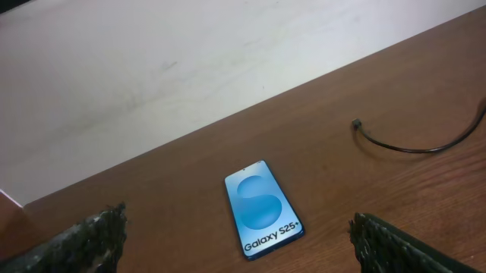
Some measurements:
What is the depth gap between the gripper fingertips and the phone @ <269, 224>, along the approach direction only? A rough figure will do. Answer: 15 cm
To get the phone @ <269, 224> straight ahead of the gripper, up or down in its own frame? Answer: down
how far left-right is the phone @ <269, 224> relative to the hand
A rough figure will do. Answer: 3 cm right
